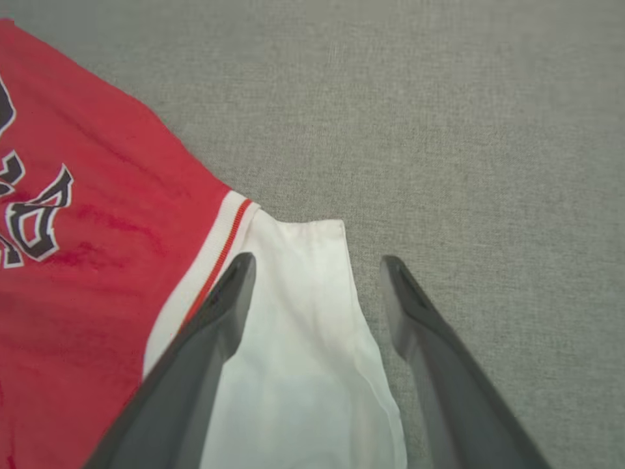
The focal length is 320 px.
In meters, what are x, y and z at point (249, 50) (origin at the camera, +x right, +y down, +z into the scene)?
(-0.044, -0.130, 0.222)

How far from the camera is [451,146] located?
18.7cm

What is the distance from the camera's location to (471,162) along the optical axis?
18.3 centimetres

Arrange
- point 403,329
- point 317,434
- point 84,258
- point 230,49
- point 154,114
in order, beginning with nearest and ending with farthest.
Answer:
1. point 403,329
2. point 317,434
3. point 84,258
4. point 154,114
5. point 230,49

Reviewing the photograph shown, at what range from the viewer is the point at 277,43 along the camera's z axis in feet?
0.73

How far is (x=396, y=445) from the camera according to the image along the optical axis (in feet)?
0.43

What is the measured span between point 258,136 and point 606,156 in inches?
8.22

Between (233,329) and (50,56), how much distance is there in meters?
0.24

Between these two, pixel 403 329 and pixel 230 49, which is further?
pixel 230 49

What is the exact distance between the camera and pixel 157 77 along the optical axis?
0.702 feet

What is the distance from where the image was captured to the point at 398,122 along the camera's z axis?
194mm

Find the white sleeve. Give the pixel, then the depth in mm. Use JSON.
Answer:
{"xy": [306, 339], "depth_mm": 145}

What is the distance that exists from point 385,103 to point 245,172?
0.10 metres

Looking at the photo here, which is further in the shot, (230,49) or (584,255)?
(230,49)

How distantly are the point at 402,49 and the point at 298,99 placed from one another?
0.09 m

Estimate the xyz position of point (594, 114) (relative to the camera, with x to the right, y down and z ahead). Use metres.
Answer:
(0.180, -0.076, 0.198)

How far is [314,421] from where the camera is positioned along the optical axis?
0.13 metres

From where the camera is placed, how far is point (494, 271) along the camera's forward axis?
0.16 meters
